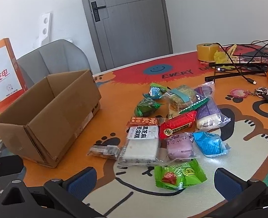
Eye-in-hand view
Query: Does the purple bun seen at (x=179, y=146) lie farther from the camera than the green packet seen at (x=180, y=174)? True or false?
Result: true
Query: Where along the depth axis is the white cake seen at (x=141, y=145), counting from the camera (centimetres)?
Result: 27.0 centimetres
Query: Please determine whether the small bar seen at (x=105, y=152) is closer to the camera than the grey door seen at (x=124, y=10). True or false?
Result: true
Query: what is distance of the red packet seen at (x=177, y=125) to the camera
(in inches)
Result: 10.9 inches
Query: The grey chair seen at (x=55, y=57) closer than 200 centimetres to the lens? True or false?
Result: true
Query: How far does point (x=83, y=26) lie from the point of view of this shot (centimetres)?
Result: 182.7 centimetres
